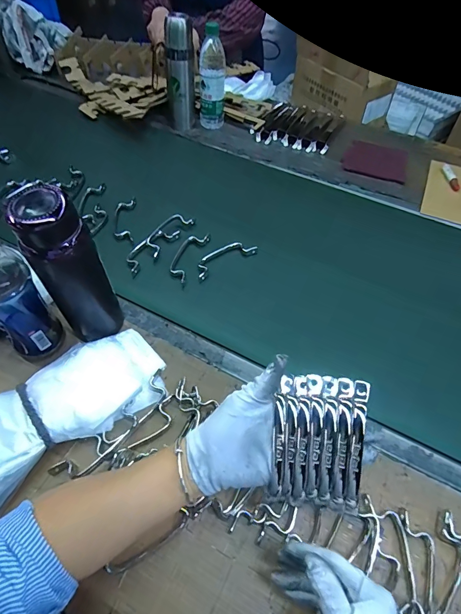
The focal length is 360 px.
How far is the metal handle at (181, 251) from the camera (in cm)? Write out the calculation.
Edges: (208, 235), (180, 284)
Real span ≈ 10.4 cm
Span in pixels = √((208 - 180)² + (284 - 235)²) = 56 px
Depth = focal length · real span / span in pixels = 360 · 10.4 / 56 = 66.9 cm
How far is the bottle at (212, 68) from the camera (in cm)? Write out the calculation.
Edges: (212, 21), (212, 130)
Real span ≈ 27.4 cm
Span in pixels = 130 - 21 = 109 px
Depth = focal length · real span / span in pixels = 360 · 27.4 / 109 = 90.5 cm
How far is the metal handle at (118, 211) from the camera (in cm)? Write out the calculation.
Edges: (133, 197), (130, 244)
Real span ≈ 9.2 cm
Span in pixels = √((133 - 130)² + (244 - 197)²) = 47 px
Depth = focal length · real span / span in pixels = 360 · 9.2 / 47 = 70.5 cm
